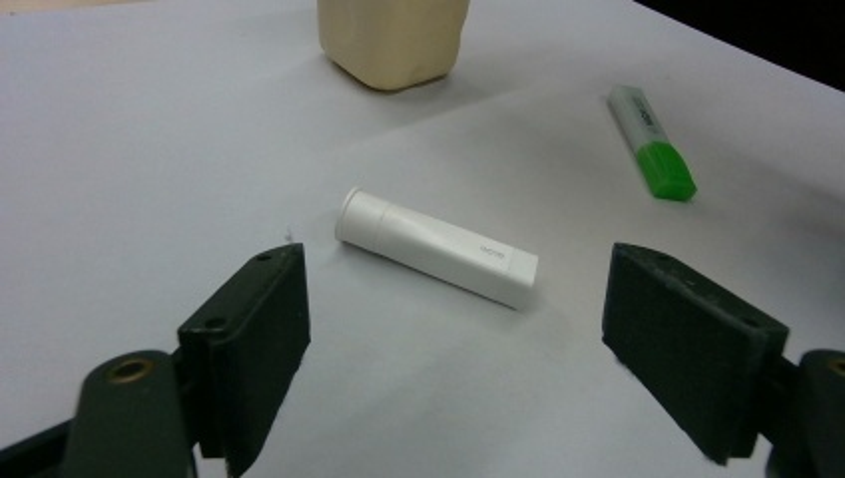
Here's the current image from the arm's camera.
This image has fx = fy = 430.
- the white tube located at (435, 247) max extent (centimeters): 8.8
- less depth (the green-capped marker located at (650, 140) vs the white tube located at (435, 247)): white tube
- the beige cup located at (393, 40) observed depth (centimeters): 26.8
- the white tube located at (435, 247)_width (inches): 0.9
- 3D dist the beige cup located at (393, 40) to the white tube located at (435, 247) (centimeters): 15.3
